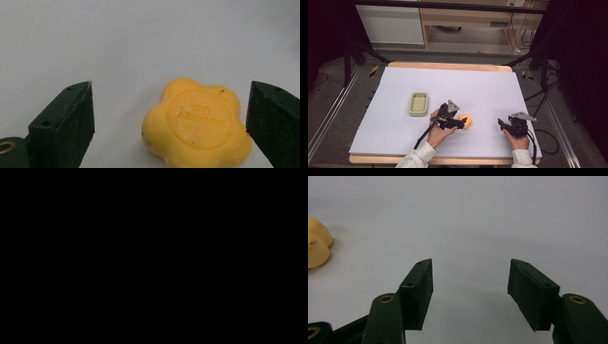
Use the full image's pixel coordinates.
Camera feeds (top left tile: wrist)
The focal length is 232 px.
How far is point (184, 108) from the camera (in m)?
0.136
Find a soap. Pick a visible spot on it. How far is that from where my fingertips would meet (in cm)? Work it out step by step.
Where the fingertips would meet: at (165, 98), depth ≈ 11.4 cm
Soap: at (197, 133), depth ≈ 12.8 cm
Ahead = object depth - fingertip depth = 12.8 - 11.4 = 1.4 cm
Right of the fingertips ≈ 1.9 cm
Down from the fingertips ≈ 2.0 cm
Total distance = sqrt(ahead^2 + right^2 + down^2) = sqrt(1.4^2 + 1.9^2 + 2.0^2) = 3.1 cm
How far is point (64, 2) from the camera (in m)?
0.237
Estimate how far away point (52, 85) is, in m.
0.182
